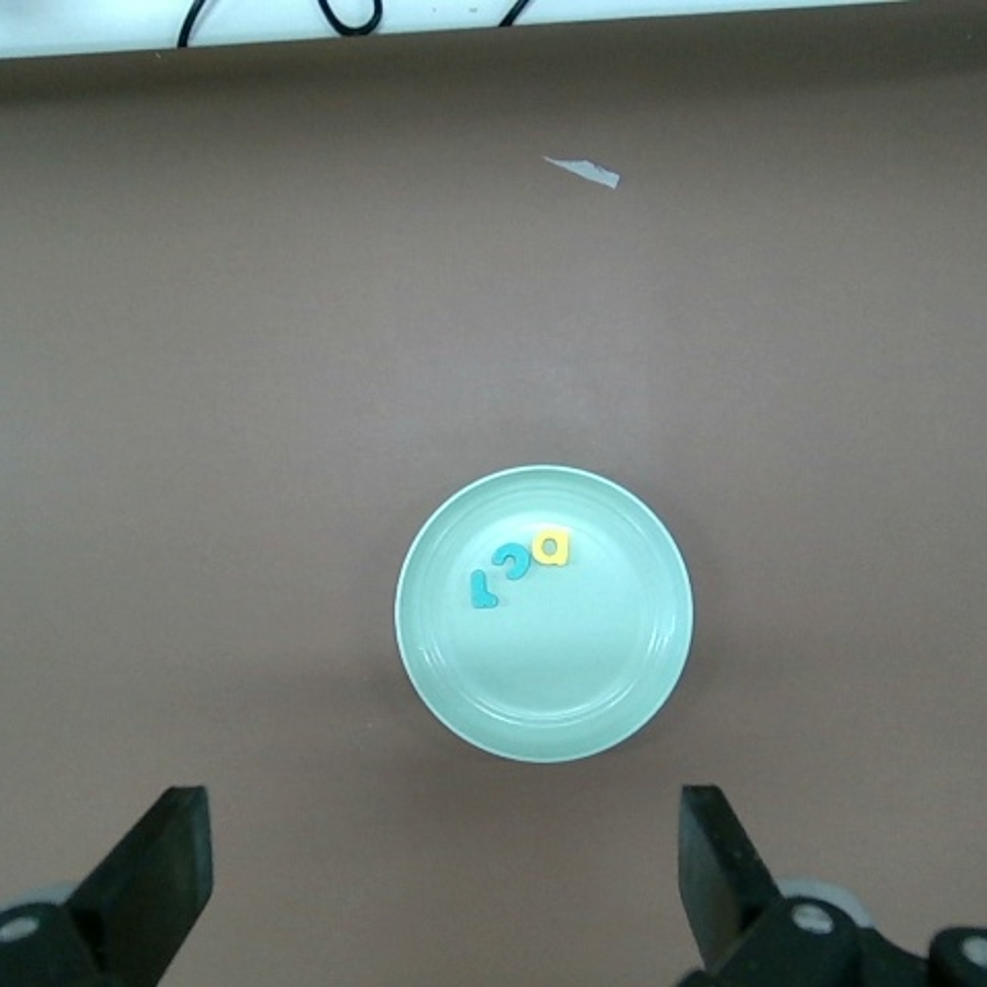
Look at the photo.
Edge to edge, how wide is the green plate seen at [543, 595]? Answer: About 20 centimetres, judging by the image.
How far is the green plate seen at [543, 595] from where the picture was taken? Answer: Maybe 55 centimetres.
